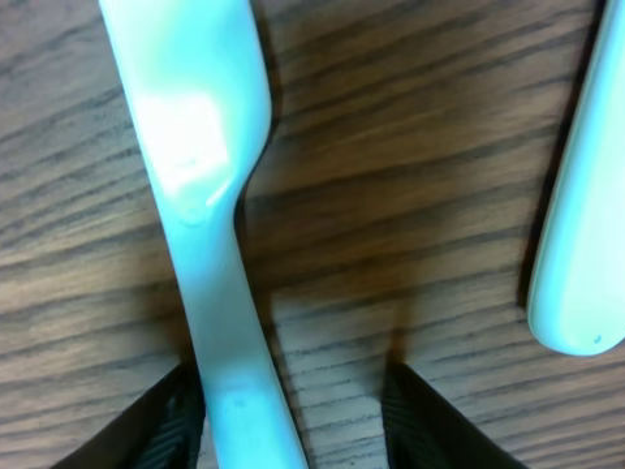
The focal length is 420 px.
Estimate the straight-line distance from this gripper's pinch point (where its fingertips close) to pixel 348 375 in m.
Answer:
0.015

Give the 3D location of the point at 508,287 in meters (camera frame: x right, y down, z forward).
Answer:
(0.040, 0.011, 0.089)

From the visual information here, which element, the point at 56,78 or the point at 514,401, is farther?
the point at 514,401

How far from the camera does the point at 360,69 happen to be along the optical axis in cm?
7.1

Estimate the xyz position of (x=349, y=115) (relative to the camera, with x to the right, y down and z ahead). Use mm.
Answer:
(6, -21, 74)

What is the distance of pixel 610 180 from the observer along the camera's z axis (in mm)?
78

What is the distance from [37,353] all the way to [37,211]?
0.034m

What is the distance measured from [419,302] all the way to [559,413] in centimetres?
4.8

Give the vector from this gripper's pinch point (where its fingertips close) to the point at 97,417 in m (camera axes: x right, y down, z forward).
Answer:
(-0.045, 0.009, 0.003)

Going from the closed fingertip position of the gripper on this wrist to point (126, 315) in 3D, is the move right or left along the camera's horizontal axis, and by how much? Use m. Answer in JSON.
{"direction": "left", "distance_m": 0.033}

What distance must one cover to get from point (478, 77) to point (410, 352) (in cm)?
5.7

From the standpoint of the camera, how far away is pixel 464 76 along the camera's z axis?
0.073 m

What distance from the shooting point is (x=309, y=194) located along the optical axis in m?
0.079

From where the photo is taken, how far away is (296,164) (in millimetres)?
77

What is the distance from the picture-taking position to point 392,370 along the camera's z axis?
3.39 inches

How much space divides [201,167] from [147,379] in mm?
55

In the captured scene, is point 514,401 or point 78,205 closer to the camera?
point 78,205

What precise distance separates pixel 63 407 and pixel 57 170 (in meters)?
0.058

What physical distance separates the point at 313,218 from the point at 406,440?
4.4 cm

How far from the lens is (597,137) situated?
0.075 m

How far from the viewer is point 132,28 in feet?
0.196

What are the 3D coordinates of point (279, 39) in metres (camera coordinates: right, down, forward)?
(-0.006, -0.032, 0.068)

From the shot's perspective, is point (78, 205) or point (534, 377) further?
point (534, 377)

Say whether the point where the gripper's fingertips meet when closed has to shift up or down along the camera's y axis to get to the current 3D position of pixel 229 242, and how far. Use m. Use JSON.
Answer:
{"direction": "up", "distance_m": 0.033}

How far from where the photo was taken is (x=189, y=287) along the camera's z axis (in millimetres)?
77
